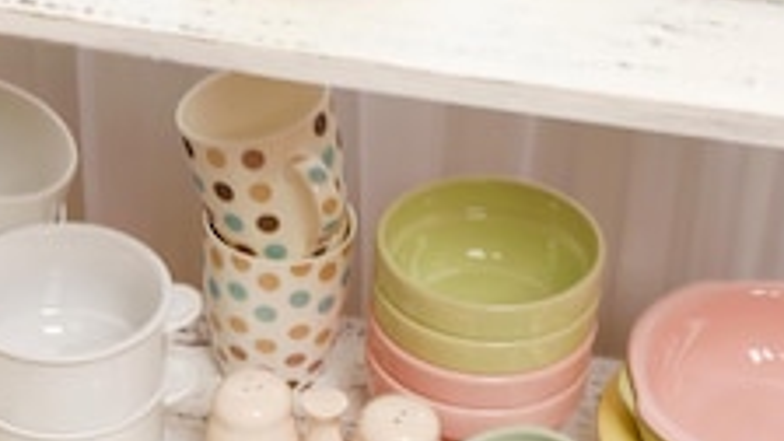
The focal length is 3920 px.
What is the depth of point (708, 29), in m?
1.732
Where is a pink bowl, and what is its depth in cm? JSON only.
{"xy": [775, 379], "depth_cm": 202.8}
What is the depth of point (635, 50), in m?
1.719
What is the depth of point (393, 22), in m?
1.733
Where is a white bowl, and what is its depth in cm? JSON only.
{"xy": [61, 327], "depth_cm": 204.5}
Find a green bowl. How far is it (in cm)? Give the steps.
Pixel: (491, 257)
Opposite edges: (376, 246), (603, 271)
Span in the image = √((603 − 376)² + (271 − 246)²) = 228 px
Real span ≈ 12.0 cm
Depth = focal length × real span / span in the image = 3920 × 12.0 / 228 = 206.3 cm
